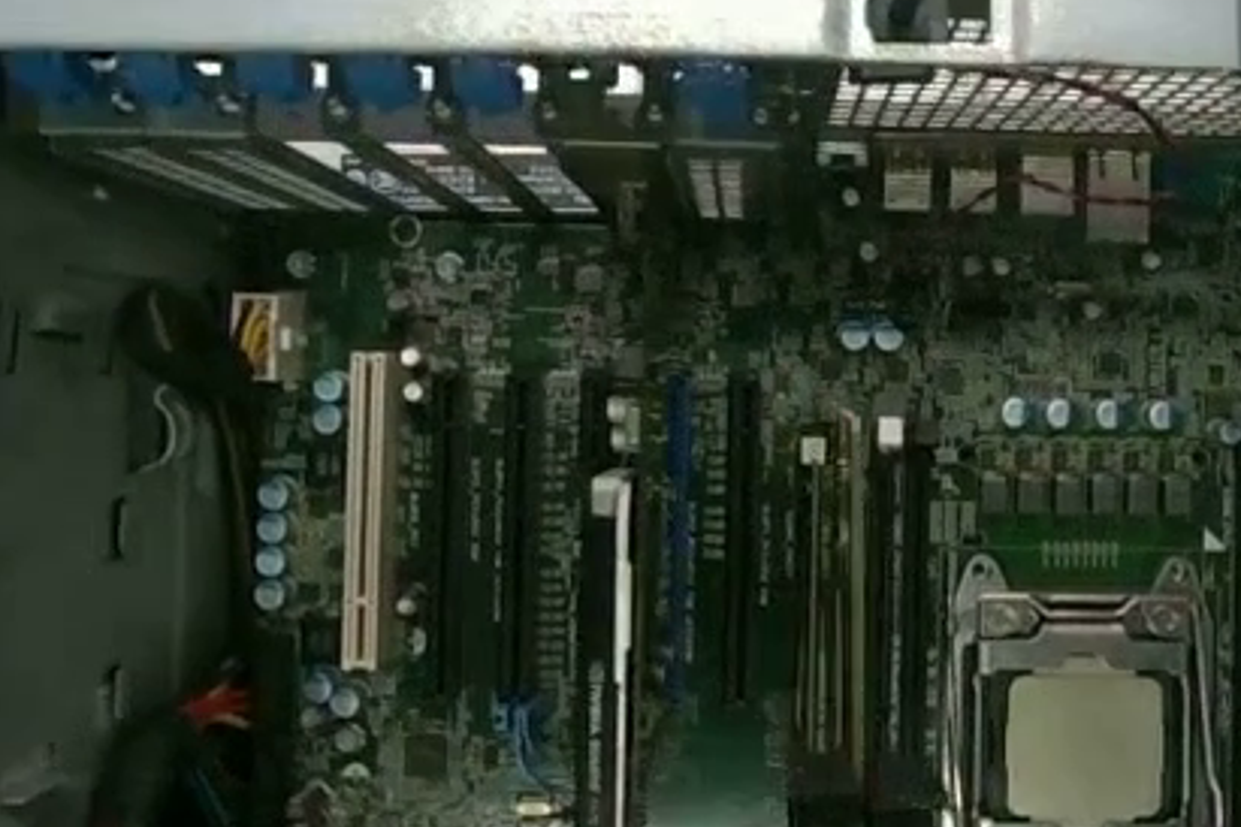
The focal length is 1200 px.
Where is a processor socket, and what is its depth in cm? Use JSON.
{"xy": [1088, 740], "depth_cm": 32.9}
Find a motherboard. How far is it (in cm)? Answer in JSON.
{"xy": [732, 517], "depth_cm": 32.6}
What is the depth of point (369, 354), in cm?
32.0
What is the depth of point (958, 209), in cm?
33.1
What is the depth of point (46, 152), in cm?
24.1
